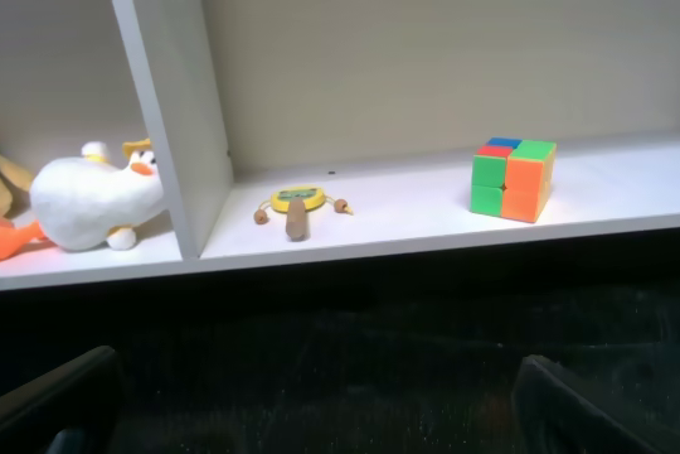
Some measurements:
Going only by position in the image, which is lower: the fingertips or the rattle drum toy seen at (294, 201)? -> The fingertips.
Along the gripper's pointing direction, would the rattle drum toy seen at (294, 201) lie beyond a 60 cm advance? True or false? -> False.
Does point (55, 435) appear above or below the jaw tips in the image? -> Below.
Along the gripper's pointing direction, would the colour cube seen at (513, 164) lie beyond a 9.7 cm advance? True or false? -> True.
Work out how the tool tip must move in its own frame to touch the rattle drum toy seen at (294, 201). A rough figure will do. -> Left: 3 cm; down: 8 cm; forward: 26 cm.
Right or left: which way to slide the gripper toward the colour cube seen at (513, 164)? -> Right.
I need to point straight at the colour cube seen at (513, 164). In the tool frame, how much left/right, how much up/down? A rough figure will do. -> Right: 14 cm; down: 3 cm.
